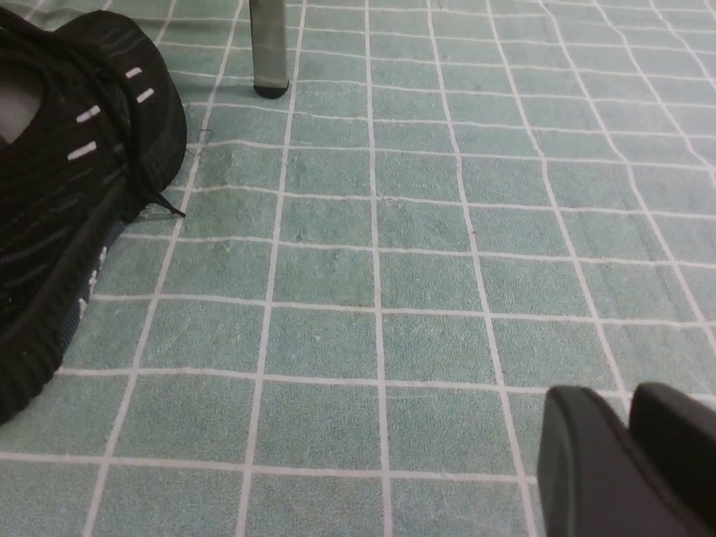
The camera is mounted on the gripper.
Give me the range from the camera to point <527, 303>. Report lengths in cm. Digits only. 31.0
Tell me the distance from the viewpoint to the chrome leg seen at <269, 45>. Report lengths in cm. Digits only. 41.5
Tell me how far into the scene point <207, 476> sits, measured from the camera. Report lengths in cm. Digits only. 23.6
